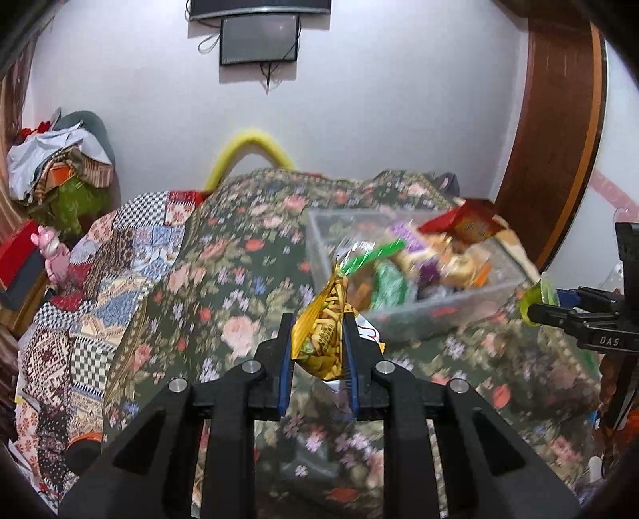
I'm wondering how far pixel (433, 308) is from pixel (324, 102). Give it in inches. 53.1 in
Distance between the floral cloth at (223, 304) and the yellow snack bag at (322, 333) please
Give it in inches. 8.0 in
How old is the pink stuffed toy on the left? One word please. Unknown
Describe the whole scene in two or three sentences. A black two-jaw gripper is holding a shiny gold-yellow wrapped item in front of a surface draped with dark floral fabric. Behind it sits a clear plastic bin full of colorful packaged snacks, with a patchwork cloth, a pink toy and a pile of clothes off to the left. The back wall is pale with a dark panel mounted on it, and there's a curved wooden door frame on the right.
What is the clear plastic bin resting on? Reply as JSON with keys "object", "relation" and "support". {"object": "clear plastic bin", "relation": "on", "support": "floral cloth"}
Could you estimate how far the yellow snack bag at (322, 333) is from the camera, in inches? 4.0 in
